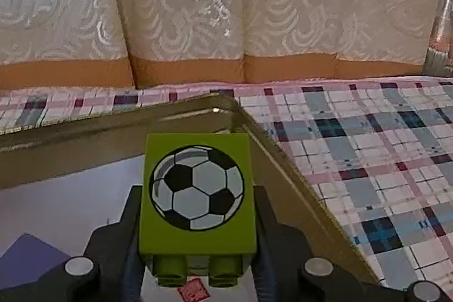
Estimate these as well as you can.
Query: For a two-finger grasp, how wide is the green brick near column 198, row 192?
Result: 3 centimetres
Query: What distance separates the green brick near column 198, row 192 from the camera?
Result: 10 centimetres
